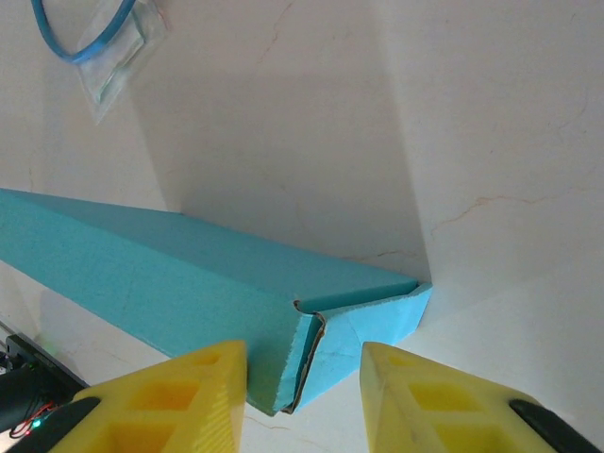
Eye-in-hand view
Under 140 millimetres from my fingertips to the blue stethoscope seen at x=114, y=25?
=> no
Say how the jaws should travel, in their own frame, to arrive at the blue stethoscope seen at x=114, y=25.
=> 160 millimetres to the left; 84 millimetres up; 282 millimetres forward
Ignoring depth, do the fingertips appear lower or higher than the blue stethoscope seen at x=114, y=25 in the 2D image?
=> lower
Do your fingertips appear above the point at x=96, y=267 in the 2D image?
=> no
